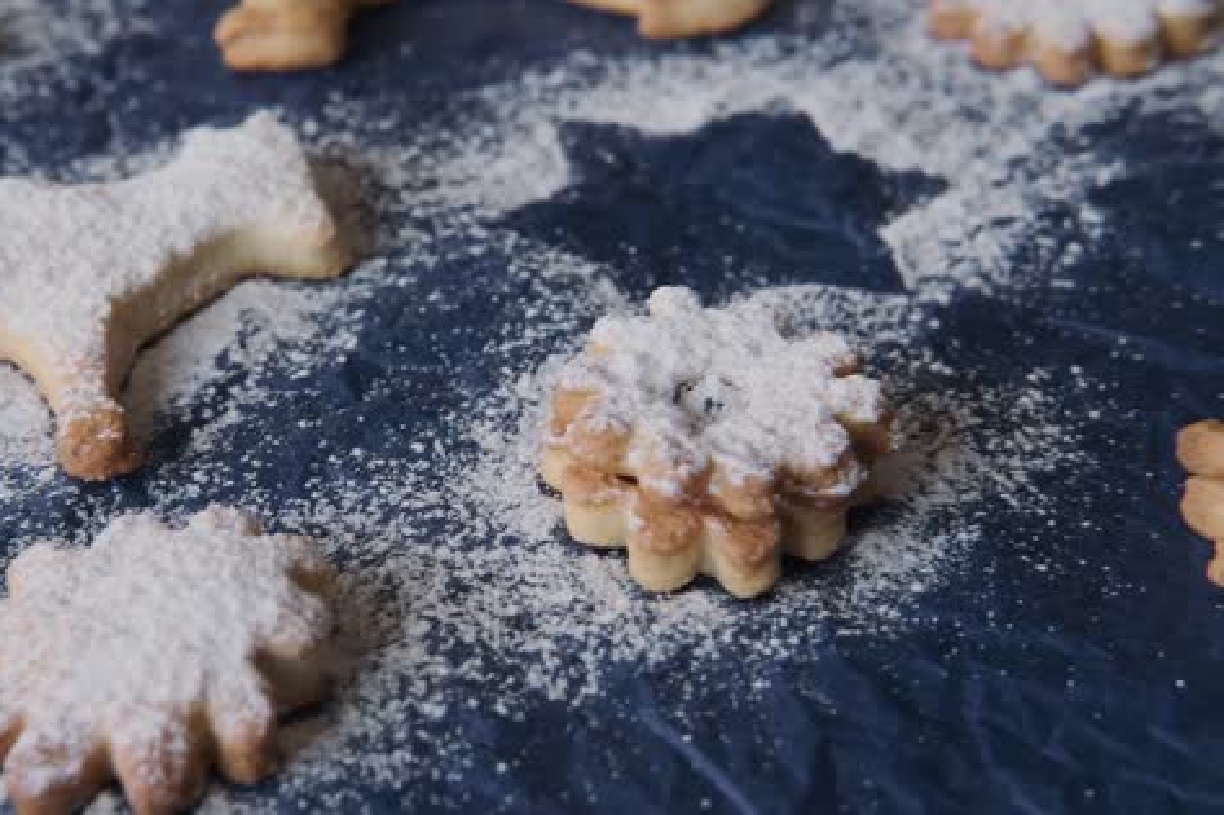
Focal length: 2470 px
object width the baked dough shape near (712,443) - 4.4 centimetres
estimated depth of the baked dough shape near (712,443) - 31.6 centimetres
